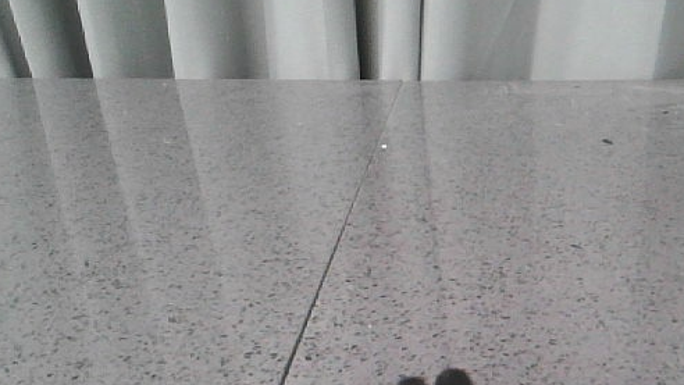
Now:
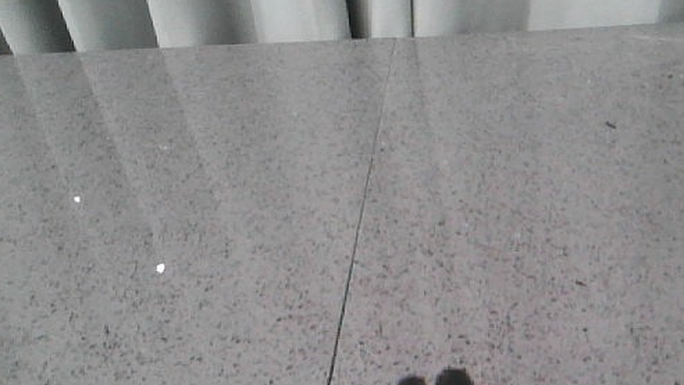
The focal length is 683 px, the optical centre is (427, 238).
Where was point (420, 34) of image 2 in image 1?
[426, 78]
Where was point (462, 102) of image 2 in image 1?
[463, 122]
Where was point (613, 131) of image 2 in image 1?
[610, 146]
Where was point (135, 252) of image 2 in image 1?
[125, 210]
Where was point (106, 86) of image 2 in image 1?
[118, 101]
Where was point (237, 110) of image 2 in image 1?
[243, 120]
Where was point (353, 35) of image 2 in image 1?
[362, 77]
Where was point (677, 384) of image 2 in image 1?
[675, 321]
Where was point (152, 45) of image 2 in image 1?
[168, 76]
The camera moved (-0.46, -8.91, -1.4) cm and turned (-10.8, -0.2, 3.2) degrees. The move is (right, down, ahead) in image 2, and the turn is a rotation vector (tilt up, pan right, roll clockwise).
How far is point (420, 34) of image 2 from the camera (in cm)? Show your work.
Same point in image 1: (426, 78)
Lens distortion: small
Corrected for the turn = (426, 78) rotated by (10.8, 0.2, -3.2) degrees = (415, -66)
Disparity in y = -66 − 34 = -100 px
Pixels from centre = -66 − 238 = -304 px
Depth = (focal length × move down − pixels from centre × move ahead) ÷ disparity = (683 × (-8.91) − (-304) × (-1.4)) ÷ (-100) = (-6085.53 − 425.6) ÷ (-100) = -6511.13 ÷ (-100) = 65.1 cm
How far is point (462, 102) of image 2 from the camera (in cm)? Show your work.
Same point in image 1: (463, 122)
Lens distortion: small
Corrected for the turn = (463, 122) rotated by (10.8, 0.2, -3.2) degrees = (457, -19)
Disparity in y = -19 − 102 = -121 px
Pixels from centre = -19 − 238 = -257 px
Depth = (focal length × move down − pixels from centre × move ahead) ÷ disparity = (683 × (-8.91) − (-257) × (-1.4)) ÷ (-121) = (-6085.53 − 359.8) ÷ (-121) = -6445.33 ÷ (-121) = 53.3 cm
